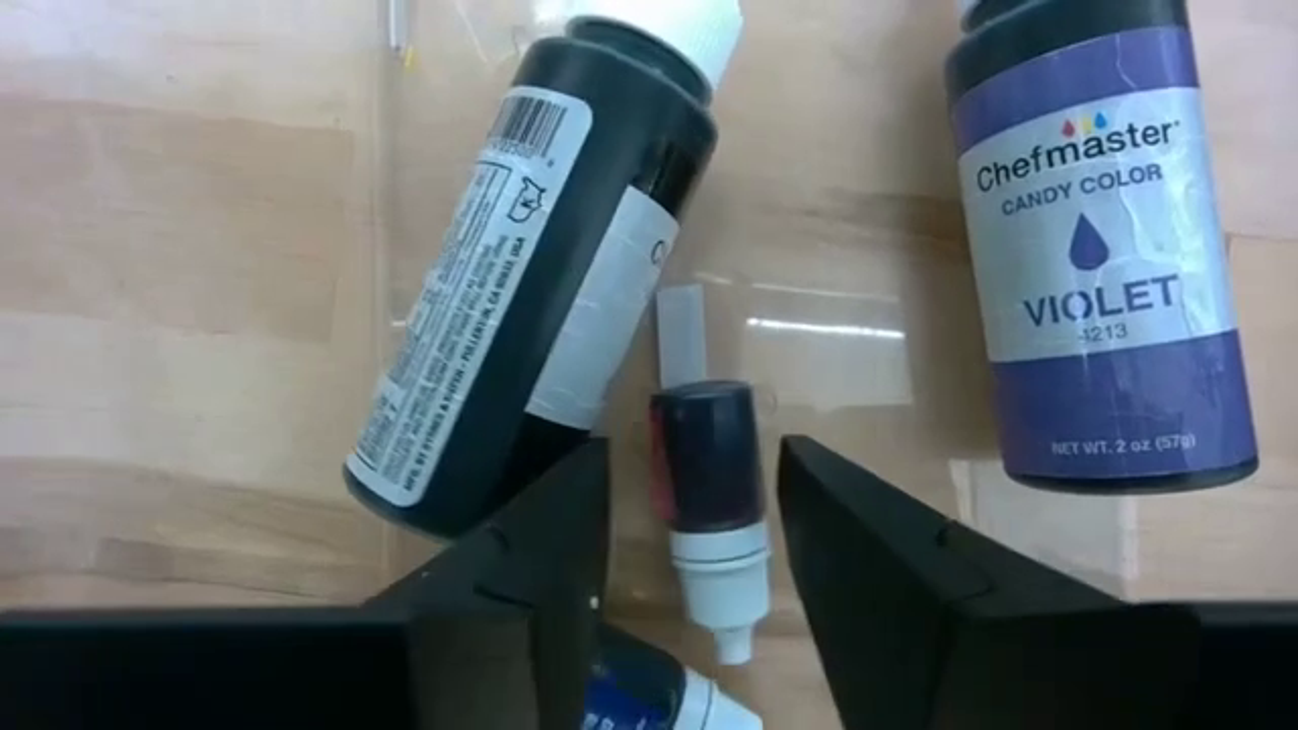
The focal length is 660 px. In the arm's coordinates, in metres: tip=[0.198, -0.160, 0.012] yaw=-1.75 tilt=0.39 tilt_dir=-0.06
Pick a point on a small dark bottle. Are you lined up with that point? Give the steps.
Small dark bottle: pixel (706, 487)
Going straight down, the gripper lands at: (707, 473)
Gap right in the image ≈ 0.001 m
Gap up in the image ≈ -0.003 m
Image right, in the arm's axes = (cos(yaw), sin(yaw)) = (cos(-1.75), sin(-1.75)) = (-0.178, -0.984)
Image up, in the arm's axes = (-sin(yaw), cos(yaw)) = (0.984, -0.178)
Move = gap right · image right + gap up · image up = 0.001 · (-0.178, -0.984) + (-0.003) · (0.984, -0.178) = (-0.003, 0.000) m
New position = tip + move = (0.198, -0.160) + (-0.003, 0.000) = (0.195, -0.160) m
Length of the move = √((-0.003)² + 0.000²) = 0.003 m
Lined up (within 0.02 m)? 0.003 < 0.02, so yes
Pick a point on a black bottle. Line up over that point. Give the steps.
Black bottle: pixel (540, 284)
Going straight down, the gripper lands at: (707, 473)
Gap right in the image ≈ -0.023 m
Gap up in the image ≈ 0.028 m
Image right, in the arm's axes = (cos(yaw), sin(yaw)) = (cos(-1.75), sin(-1.75)) = (-0.178, -0.984)
Image up, in the arm's axes = (-sin(yaw), cos(yaw)) = (0.984, -0.178)
Move = gap right · image right + gap up · image up = -0.023 · (-0.178, -0.984) + 0.028 · (0.984, -0.178) = (0.032, 0.018) m
New position = tip + move = (0.198, -0.160) + (0.032, 0.018) = (0.230, -0.142) m
Length of the move = √(0.032² + 0.018²) = 0.037 m
Lined up before the move (within 0.02 m)? 0.037 ≥ 0.02, so no
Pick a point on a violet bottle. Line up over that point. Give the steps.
Violet bottle: pixel (1106, 242)
Going straight down, the gripper lands at: (707, 473)
Gap right in the image ≈ 0.060 m
Gap up in the image ≈ 0.036 m
Image right, in the arm's axes = (cos(yaw), sin(yaw)) = (cos(-1.75), sin(-1.75)) = (-0.178, -0.984)
Image up, in the arm's axes = (-sin(yaw), cos(yaw)) = (0.984, -0.178)
Move = gap right · image right + gap up · image up = 0.060 · (-0.178, -0.984) + 0.036 · (0.984, -0.178) = (0.025, -0.065) m
New position = tip + move = (0.198, -0.160) + (0.025, -0.065) = (0.223, -0.225) m
Length of the move = √(0.025² + (-0.065)²) = 0.070 m
Lined up before the move (within 0.02 m)? 0.070 ≥ 0.02, so no
